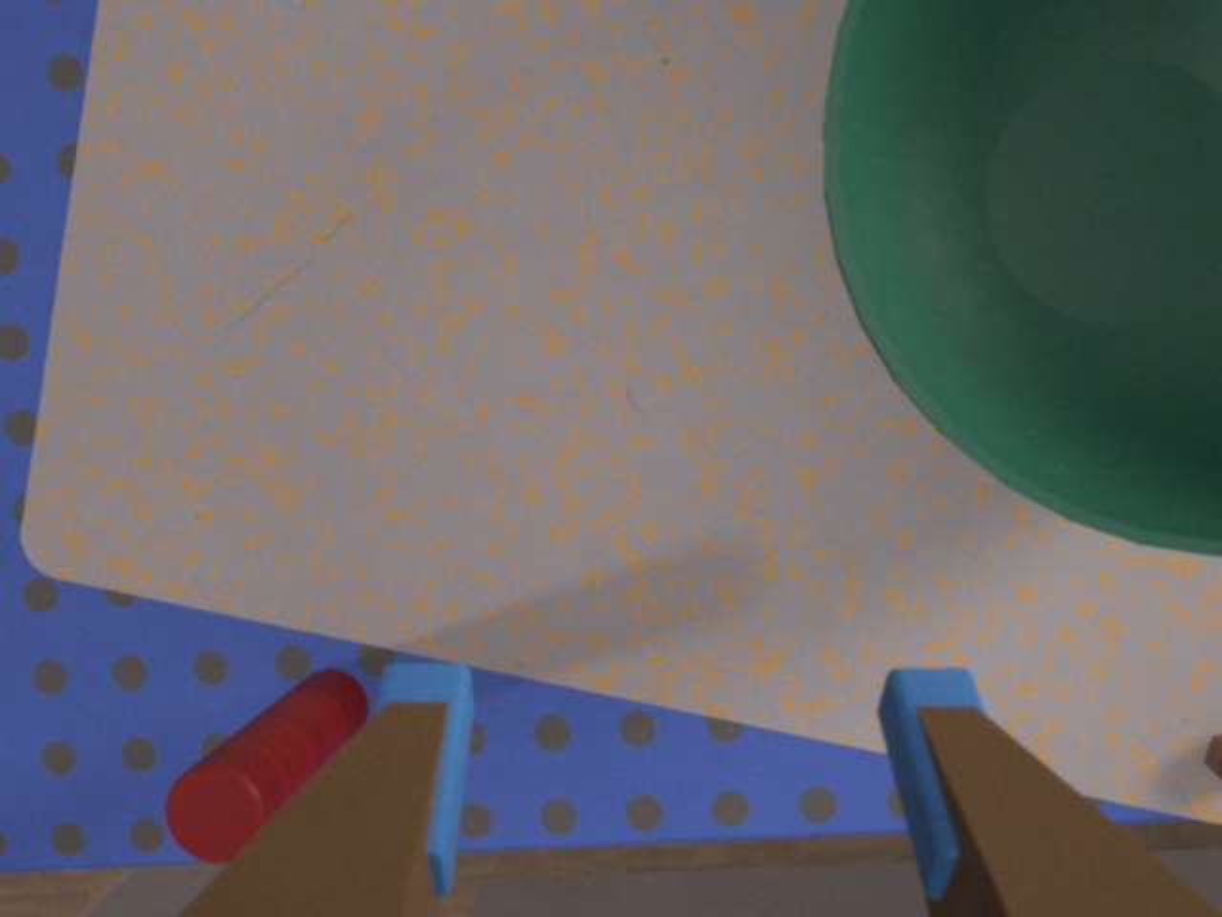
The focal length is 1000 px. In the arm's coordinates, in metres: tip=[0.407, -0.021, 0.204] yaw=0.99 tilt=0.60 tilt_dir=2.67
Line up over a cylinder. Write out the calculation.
Cylinder: at (262, 765)
Where the gripper would land, going straight down: (677, 522)
Offset right in the picture ≈ -0.090 m
Offset up in the picture ≈ -0.046 m
Picture right, in the arm's axes = (cos(yaw), sin(yaw)) = (cos(0.99), sin(0.99)) = (0.549, 0.836)
Picture up, in the arm's axes = (-sin(yaw), cos(yaw)) = (-0.836, 0.549)
Move = offset right × picture right + offset up × picture up = -0.090 × (0.549, 0.836) + (-0.046) × (-0.836, 0.549) = (-0.011, -0.100) m
New position = tip + move = (0.407, -0.021) + (-0.011, -0.100) = (0.396, -0.121) m
Distance to move = √((-0.011)² + (-0.100)²) = 0.101 m
Lined up before the move (within 0.02 m)? 0.101 ≥ 0.02, so no
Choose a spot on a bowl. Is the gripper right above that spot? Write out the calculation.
Bowl: at (1043, 241)
Where the gripper would land, going straight down: (677, 522)
Offset right in the picture ≈ 0.094 m
Offset up in the picture ≈ 0.076 m
Picture right, in the arm's axes = (cos(yaw), sin(yaw)) = (cos(0.99), sin(0.99)) = (0.549, 0.836)
Picture up, in the arm's axes = (-sin(yaw), cos(yaw)) = (-0.836, 0.549)
Move = offset right × picture right + offset up × picture up = 0.094 × (0.549, 0.836) + 0.076 × (-0.836, 0.549) = (-0.012, 0.120) m
New position = tip + move = (0.407, -0.021) + (-0.012, 0.120) = (0.395, 0.099) m
Distance to move = √((-0.012)² + 0.120²) = 0.121 m
Lined up (within 0.02 m)? 0.121 ≥ 0.02, so no
